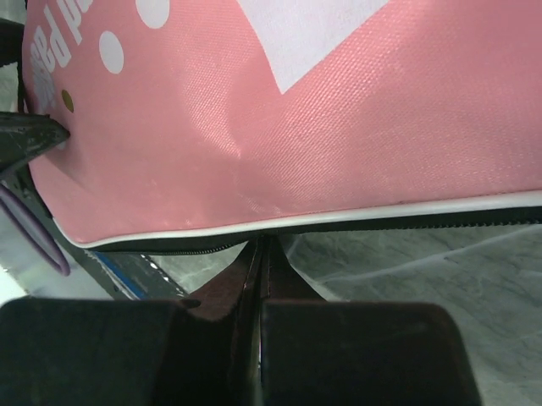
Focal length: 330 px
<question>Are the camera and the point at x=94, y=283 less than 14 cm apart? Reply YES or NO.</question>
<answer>NO</answer>
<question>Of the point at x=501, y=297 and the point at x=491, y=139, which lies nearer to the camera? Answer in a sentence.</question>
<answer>The closer one is the point at x=491, y=139.</answer>
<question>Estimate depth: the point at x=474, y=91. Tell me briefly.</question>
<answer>6.1 cm from the camera.</answer>
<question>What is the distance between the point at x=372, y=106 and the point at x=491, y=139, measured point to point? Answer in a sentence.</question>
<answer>My estimate is 2.3 cm.</answer>
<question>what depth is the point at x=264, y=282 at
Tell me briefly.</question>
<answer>About 9.1 cm from the camera.</answer>
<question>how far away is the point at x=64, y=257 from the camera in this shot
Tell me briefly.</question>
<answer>Depth: 35.6 cm.</answer>
